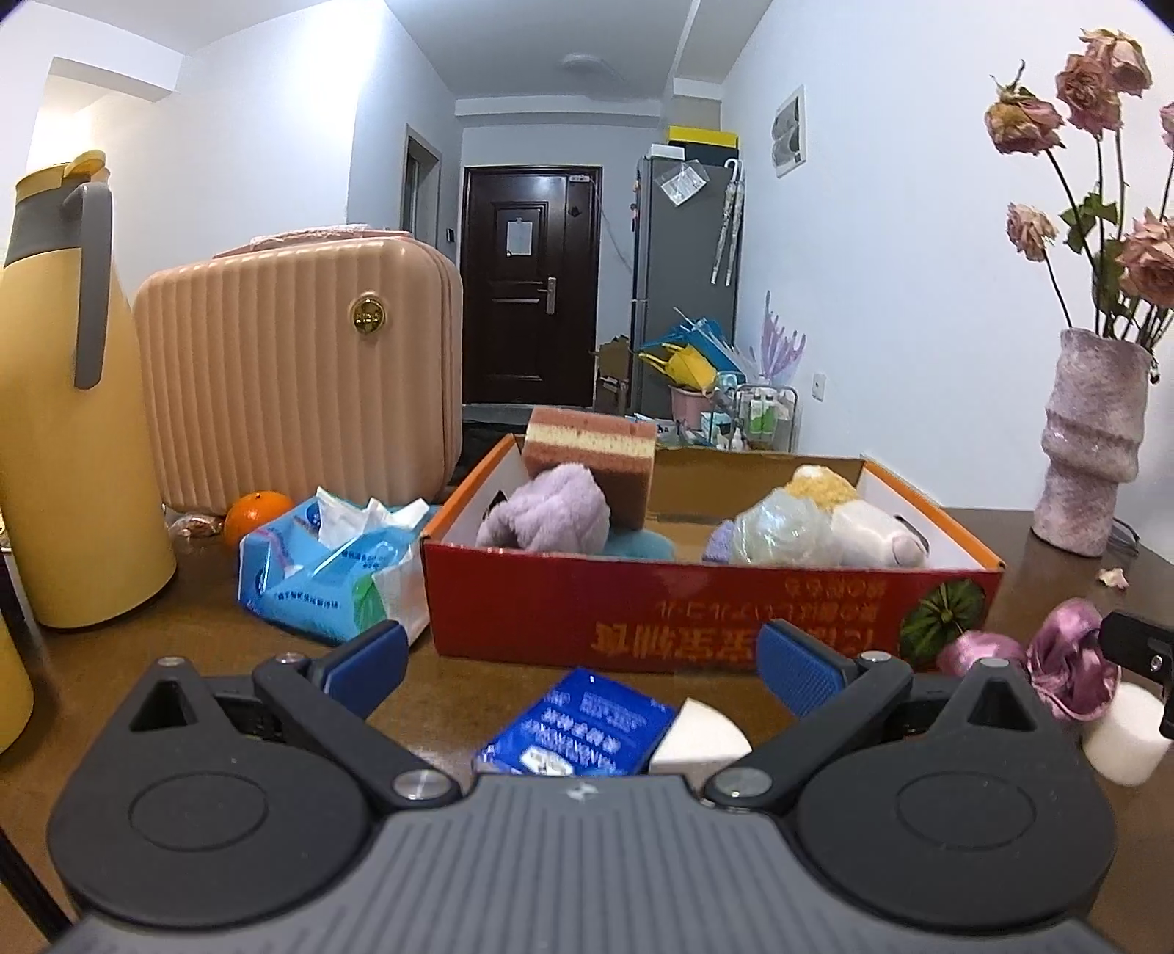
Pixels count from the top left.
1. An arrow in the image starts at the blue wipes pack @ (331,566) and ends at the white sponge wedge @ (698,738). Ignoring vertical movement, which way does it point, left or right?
Right.
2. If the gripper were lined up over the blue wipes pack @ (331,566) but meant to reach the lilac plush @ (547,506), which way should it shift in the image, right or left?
Right.
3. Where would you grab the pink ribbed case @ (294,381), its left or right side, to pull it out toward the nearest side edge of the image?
Left.
